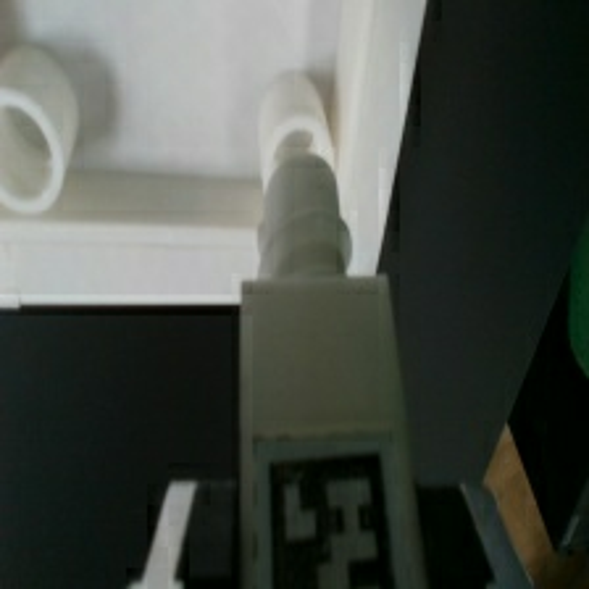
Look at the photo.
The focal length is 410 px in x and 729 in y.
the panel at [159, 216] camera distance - 20 centimetres.
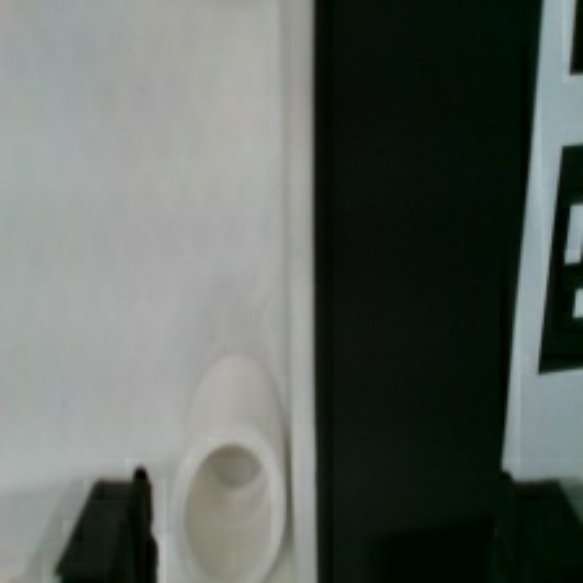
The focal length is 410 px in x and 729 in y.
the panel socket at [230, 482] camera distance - 12 centimetres.
